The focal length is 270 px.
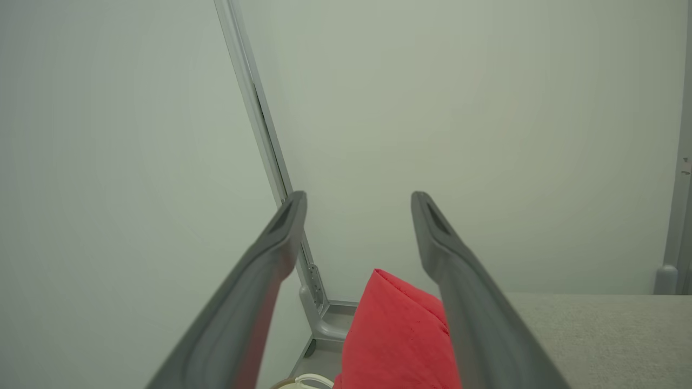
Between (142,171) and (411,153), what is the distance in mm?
581

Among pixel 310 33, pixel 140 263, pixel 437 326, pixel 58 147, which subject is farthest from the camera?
pixel 310 33

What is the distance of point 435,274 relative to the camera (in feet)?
0.27

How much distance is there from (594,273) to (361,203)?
2.031 ft

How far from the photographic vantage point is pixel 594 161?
560mm

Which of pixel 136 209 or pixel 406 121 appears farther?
pixel 406 121

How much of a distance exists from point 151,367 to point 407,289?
438 millimetres

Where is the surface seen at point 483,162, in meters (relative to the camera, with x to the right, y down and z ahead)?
(0.337, -0.060, 0.643)

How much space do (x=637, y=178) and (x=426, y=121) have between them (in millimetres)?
468

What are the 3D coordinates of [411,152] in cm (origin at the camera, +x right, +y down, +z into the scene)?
(17.4, -9.3, 69.6)

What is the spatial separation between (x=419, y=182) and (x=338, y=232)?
0.31 meters

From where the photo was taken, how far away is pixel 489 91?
592 mm

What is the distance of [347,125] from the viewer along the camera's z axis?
734 mm

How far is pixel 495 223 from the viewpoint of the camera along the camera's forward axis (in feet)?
2.23

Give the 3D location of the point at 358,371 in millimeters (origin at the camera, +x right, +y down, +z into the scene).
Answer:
(13, 190, 265)

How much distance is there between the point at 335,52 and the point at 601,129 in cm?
63.3

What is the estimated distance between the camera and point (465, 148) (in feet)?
2.12

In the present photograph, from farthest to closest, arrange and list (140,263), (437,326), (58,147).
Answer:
(140,263) → (58,147) → (437,326)

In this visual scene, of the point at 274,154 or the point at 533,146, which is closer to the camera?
the point at 533,146

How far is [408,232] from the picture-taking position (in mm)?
772

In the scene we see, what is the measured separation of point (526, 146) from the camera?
59.9cm

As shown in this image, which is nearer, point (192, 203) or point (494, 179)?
point (192, 203)

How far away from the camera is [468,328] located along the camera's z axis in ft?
0.20
